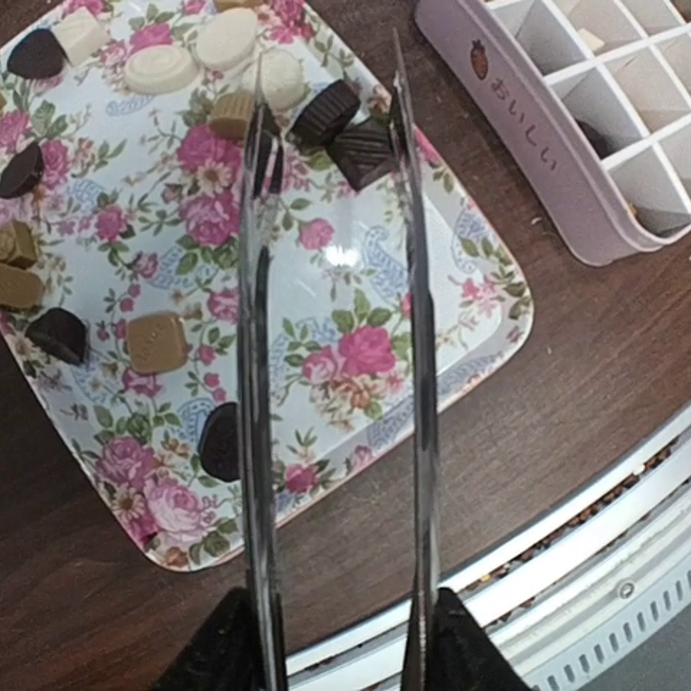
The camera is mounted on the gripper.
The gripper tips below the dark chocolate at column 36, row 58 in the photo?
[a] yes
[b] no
[a] yes
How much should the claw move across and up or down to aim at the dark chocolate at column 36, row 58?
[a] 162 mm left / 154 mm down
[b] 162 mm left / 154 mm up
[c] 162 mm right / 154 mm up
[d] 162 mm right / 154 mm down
[b] 162 mm left / 154 mm up
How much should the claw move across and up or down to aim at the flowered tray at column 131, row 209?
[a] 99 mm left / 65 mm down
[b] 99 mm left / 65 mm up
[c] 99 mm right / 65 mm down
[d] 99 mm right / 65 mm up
[b] 99 mm left / 65 mm up
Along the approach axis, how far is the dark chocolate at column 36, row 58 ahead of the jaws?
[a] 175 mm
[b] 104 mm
[a] 175 mm
